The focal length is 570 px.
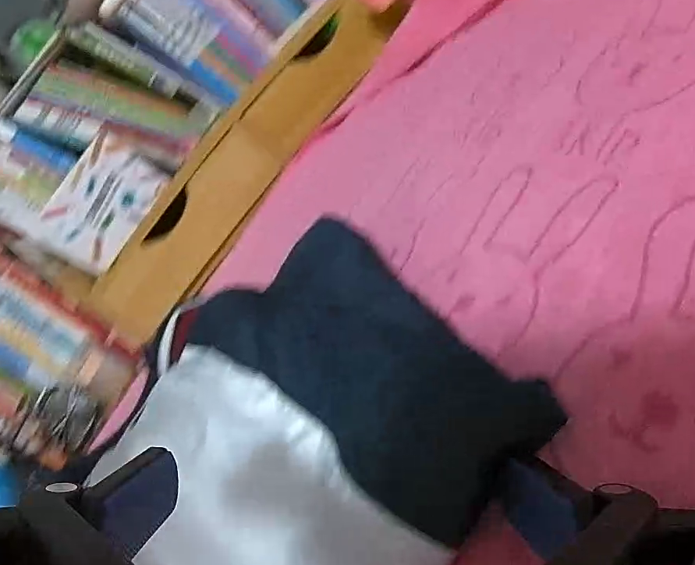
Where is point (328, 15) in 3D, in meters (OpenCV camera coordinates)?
(-0.019, -0.278, 0.566)

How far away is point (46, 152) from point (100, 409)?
29.6 cm

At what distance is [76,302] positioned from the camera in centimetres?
57.6

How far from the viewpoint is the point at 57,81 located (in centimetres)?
56.4

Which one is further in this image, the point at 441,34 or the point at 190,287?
the point at 190,287

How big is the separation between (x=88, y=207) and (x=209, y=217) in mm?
126

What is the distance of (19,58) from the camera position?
578 mm

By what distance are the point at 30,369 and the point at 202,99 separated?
36.5cm

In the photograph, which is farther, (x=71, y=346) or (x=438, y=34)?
(x=71, y=346)

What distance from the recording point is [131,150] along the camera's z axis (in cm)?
56.0

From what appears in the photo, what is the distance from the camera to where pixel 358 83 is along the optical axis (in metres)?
0.572

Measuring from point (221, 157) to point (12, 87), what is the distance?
27.0 cm

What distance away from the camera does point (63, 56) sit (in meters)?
0.560

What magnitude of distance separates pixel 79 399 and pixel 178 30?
0.419 m

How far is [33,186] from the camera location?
581 millimetres

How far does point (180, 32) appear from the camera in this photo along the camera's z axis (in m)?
0.543

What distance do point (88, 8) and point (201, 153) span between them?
0.710 ft

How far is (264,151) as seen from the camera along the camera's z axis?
1.883 ft

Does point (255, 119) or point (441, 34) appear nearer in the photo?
point (441, 34)

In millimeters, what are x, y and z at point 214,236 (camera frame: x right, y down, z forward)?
(-134, -47, 580)

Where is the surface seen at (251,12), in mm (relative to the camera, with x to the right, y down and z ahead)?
(-100, -285, 569)
